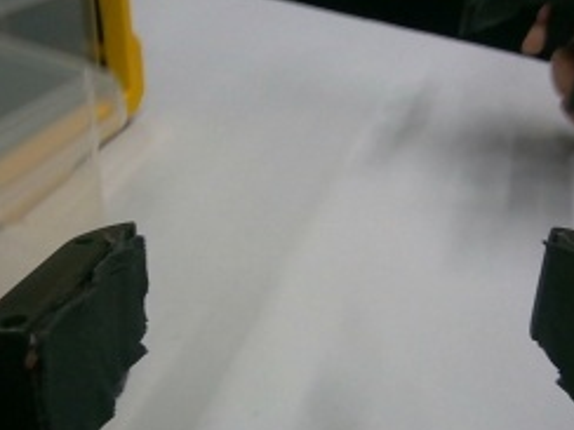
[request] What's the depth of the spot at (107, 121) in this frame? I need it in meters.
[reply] 0.152 m
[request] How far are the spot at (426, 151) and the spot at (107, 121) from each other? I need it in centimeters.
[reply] 24.1 cm
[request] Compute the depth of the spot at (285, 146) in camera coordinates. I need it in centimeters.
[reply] 32.7 cm
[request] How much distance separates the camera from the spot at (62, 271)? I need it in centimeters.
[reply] 7.8 cm
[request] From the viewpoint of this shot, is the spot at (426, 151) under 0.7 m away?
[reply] Yes
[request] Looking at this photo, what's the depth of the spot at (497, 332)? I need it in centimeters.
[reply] 22.8 cm
